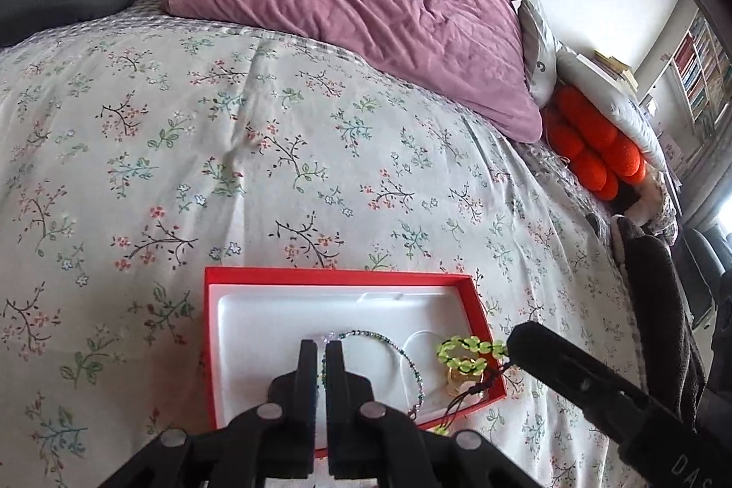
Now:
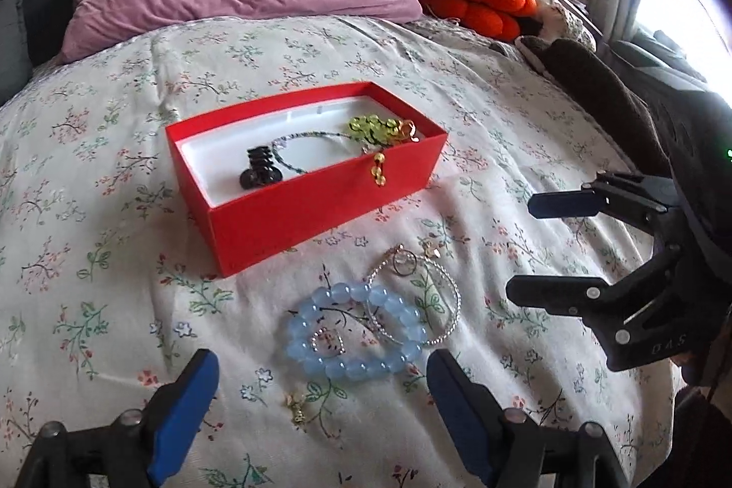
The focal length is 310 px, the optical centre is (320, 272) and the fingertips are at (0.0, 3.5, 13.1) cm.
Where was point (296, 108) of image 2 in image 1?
[374, 288]
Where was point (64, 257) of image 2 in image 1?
[51, 331]
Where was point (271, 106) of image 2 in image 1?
[347, 278]
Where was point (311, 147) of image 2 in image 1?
[368, 357]
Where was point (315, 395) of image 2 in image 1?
out of view
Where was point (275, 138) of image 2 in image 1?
[333, 329]
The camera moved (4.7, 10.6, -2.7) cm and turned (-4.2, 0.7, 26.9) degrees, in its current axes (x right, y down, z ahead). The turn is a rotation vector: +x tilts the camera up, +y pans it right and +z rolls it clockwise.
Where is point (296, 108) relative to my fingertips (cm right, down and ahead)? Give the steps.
Same point in image 1: (374, 288)
Lens distortion: too large to triangulate
Estimated depth ≈ 21.1 cm
Right of the camera ≈ -1.8 cm
Down from the camera ≈ -12.5 cm
Offset = (right, down, depth) - fingertips = (-1.8, -12.5, 21.1) - (0.0, 3.5, 13.1) = (-1.8, -16.0, 8.0) cm
Would the fingertips close on that exact spot? no
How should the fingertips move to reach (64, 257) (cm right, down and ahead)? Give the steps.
Same point in image 1: (51, 331)
Lens distortion: too large to triangulate
Estimated depth ≈ 16.2 cm
Right of the camera ≈ -17.9 cm
Down from the camera ≈ -1.0 cm
Offset = (right, down, depth) - fingertips = (-17.9, -1.0, 16.2) - (0.0, 3.5, 13.1) = (-17.9, -4.5, 3.1) cm
Would the fingertips close on that exact spot? no
